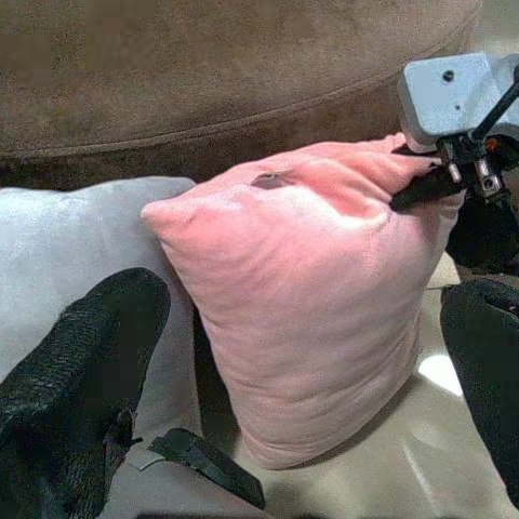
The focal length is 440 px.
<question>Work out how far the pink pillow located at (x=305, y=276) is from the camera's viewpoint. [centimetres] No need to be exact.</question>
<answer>32 cm</answer>
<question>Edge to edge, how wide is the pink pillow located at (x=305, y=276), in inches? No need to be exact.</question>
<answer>9 in</answer>
